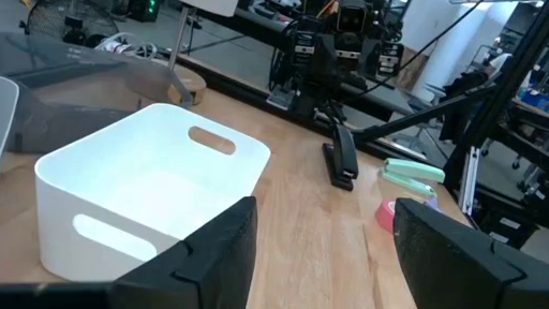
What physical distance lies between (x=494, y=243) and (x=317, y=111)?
0.710 m

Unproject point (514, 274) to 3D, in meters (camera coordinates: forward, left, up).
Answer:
(0.059, -0.042, -0.021)

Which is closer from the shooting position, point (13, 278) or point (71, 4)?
point (13, 278)

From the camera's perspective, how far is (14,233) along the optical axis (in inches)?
11.06

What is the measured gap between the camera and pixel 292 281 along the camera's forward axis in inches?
13.30

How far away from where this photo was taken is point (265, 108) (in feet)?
2.495

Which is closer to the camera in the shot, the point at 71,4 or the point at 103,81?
the point at 103,81

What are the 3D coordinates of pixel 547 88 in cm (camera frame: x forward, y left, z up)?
(369.5, -305.6, 73.7)

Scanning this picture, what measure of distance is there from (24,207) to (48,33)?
8.626 ft

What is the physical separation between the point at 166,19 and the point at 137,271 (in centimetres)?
527.5

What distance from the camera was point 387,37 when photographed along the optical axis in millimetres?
571

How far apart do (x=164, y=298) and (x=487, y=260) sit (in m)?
0.058

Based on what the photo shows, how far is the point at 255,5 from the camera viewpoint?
113.2 cm

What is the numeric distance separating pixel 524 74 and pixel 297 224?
54.3 cm

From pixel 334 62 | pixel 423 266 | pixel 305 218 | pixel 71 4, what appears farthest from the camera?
pixel 71 4

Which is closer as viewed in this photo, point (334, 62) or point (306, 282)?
point (306, 282)

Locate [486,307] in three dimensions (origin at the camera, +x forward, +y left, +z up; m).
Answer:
(0.061, -0.039, -0.028)

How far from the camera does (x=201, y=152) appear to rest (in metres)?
0.392

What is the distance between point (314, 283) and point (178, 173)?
0.192m

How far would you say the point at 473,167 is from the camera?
2.314ft

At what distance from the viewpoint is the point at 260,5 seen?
1.153 m

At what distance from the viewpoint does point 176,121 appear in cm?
38.6

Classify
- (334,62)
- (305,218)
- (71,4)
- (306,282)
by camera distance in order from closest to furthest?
(306,282)
(305,218)
(334,62)
(71,4)
